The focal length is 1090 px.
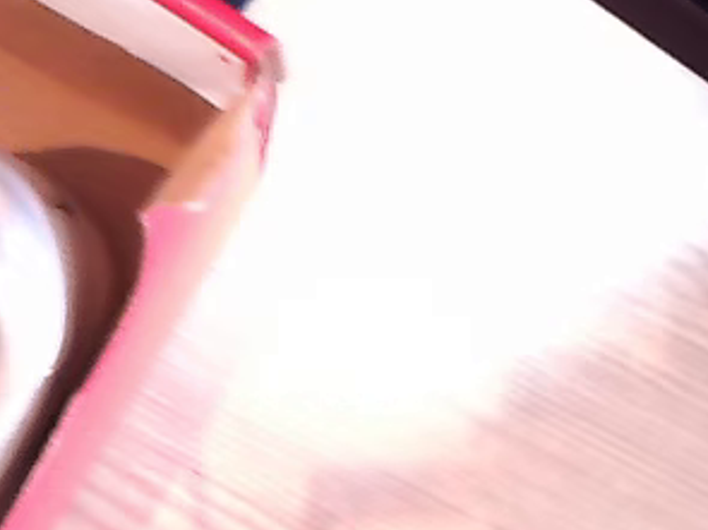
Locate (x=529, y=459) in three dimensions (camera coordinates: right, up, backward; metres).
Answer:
(0.051, -0.057, -0.315)

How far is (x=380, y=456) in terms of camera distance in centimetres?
30.9

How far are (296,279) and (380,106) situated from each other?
0.058 m

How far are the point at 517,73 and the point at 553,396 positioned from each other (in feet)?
0.324

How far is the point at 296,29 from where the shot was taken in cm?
32.8

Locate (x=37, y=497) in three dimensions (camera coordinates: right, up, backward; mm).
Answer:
(-66, -49, -225)

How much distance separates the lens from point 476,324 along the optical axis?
0.320m

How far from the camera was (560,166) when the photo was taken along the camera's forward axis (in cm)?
33.2

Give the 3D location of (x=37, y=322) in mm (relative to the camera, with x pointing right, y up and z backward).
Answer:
(-61, -11, -212)

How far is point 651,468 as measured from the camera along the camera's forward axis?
1.047ft

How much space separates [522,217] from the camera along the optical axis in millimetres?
327

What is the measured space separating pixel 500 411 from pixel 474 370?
0.047ft

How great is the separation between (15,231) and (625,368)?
189 mm

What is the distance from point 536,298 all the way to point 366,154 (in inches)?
2.60

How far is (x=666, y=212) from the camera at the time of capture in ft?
1.096

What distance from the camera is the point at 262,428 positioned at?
305 mm

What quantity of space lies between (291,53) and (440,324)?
3.57 inches

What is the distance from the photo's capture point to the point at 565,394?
0.320 metres
